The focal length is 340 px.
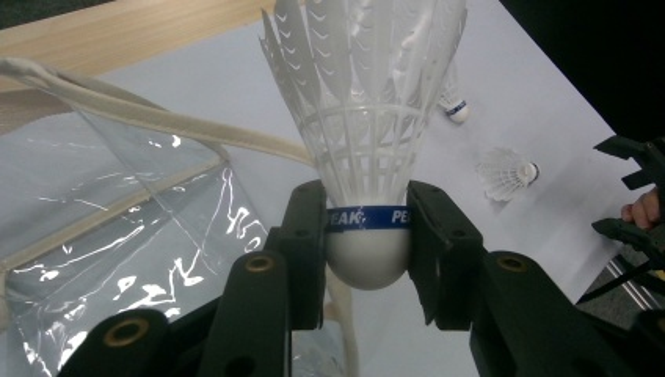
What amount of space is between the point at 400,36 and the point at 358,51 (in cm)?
1.0

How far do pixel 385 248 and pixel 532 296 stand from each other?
0.036m

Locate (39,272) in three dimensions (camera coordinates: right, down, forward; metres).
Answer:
(-0.244, 0.070, 0.281)

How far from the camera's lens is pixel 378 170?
0.088 metres

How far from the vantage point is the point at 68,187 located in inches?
12.01

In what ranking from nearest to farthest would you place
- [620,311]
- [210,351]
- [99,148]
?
[210,351], [99,148], [620,311]

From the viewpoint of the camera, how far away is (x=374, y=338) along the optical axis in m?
0.331

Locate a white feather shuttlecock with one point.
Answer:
(366, 118)

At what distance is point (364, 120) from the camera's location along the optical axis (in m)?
0.084

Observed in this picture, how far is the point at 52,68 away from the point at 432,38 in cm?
18.1

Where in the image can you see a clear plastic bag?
(118,219)

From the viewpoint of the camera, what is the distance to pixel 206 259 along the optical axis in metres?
0.316

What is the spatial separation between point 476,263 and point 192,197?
303 millimetres

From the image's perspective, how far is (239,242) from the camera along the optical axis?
0.327 m

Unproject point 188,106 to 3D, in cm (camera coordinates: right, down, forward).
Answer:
(-15.1, -8.7, 35.5)

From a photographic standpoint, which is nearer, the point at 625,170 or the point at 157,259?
the point at 157,259

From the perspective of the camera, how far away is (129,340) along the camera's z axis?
0.055 metres

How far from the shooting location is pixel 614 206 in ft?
1.535

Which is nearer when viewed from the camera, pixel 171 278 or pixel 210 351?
pixel 210 351
